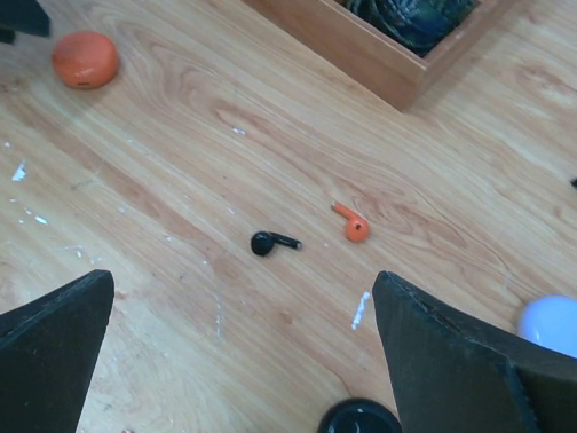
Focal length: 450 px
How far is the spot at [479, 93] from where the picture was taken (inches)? 14.6 in
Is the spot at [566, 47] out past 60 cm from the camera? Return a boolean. false
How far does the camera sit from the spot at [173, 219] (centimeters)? 30.0 cm
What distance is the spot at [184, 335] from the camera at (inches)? 10.6 in
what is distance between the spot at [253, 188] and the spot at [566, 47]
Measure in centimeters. 30.8 cm
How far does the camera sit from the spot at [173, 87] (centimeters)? 34.7 cm
